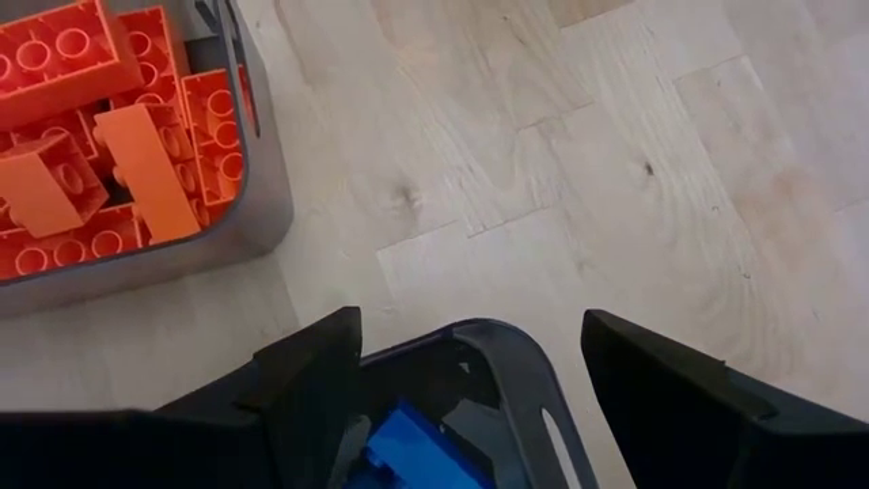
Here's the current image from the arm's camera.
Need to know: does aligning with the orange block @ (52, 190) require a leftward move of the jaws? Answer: Yes.
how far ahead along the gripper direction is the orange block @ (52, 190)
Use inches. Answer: 3in in the pointing direction.
